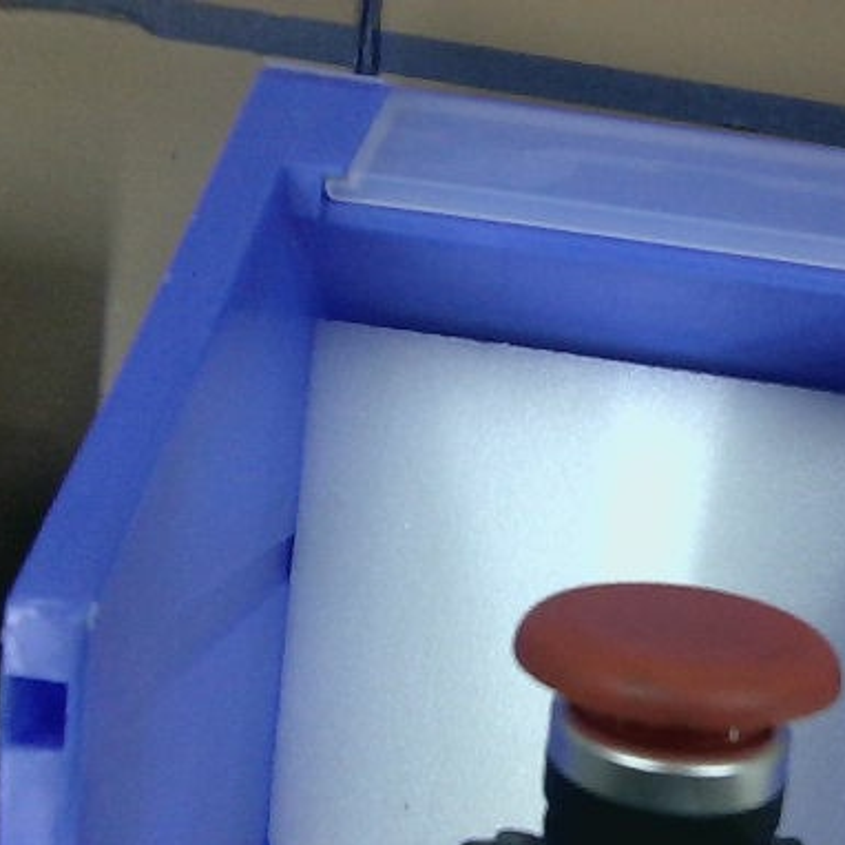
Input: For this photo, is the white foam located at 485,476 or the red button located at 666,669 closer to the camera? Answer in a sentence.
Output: Weighing the white foam located at 485,476 against the red button located at 666,669 for camera distance, the nearer is the red button.
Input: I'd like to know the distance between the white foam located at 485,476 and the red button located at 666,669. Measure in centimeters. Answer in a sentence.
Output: Measured point to point, the white foam located at 485,476 and the red button located at 666,669 are 12.9 centimeters apart.
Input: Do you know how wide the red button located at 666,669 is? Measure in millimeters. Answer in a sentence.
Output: Width-wise, the red button located at 666,669 comes in at 43 millimeters.
